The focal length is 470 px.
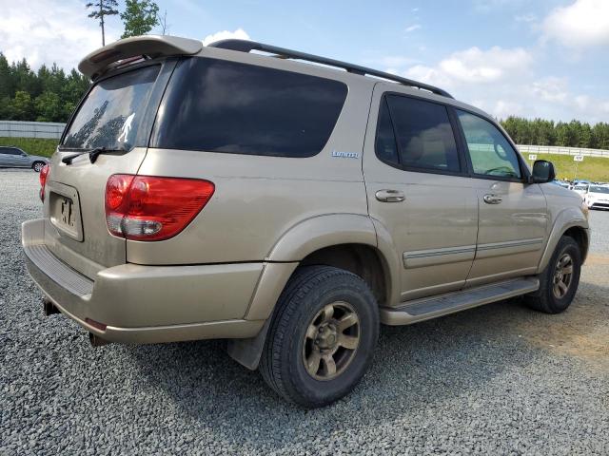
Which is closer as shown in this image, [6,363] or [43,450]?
[43,450]

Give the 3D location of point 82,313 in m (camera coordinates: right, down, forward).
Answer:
(-1.05, 0.40, 2.20)

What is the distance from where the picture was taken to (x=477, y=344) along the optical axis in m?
3.71

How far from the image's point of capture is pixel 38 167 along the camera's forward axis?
2600cm

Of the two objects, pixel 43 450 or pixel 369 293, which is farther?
pixel 369 293

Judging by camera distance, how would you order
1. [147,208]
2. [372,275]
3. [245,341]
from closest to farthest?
[147,208] < [245,341] < [372,275]

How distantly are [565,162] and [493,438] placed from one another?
80483 mm

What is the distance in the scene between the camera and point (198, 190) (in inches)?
83.2

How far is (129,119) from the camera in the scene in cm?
238

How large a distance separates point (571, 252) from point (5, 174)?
23.5m

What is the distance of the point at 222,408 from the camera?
2557 mm

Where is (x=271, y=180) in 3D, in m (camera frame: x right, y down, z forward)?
(-0.16, -0.24, 2.33)

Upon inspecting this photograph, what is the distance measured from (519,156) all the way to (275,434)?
3.24m

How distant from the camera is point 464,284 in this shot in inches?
141

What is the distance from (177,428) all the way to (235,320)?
2.09 feet

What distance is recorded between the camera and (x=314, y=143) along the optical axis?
2600mm

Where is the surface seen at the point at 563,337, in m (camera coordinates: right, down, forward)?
(2.24, 0.95, 4.03)

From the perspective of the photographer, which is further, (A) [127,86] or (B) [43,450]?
(A) [127,86]

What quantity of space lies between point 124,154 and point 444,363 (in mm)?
2514

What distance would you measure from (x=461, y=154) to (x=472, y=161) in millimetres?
141

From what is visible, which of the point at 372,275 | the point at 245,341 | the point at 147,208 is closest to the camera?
the point at 147,208

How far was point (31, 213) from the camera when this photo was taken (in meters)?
8.47

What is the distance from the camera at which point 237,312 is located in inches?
89.6
